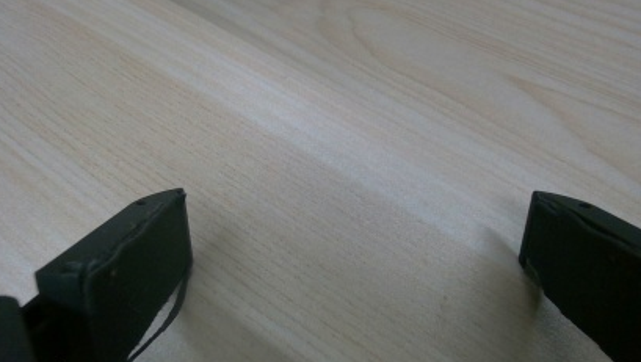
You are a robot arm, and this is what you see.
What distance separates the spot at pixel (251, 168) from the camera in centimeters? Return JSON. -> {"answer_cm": 11.1}
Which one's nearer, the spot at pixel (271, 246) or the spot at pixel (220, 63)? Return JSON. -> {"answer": "spot at pixel (271, 246)"}
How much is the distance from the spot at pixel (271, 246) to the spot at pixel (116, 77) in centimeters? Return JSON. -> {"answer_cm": 9.1}
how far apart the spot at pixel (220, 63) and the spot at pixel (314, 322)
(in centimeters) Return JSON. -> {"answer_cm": 10.0}
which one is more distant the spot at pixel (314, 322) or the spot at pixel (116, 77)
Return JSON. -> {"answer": "spot at pixel (116, 77)"}
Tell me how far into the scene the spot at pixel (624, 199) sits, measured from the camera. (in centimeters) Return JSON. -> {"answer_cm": 10.5}
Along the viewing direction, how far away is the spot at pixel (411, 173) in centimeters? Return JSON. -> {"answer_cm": 11.0}
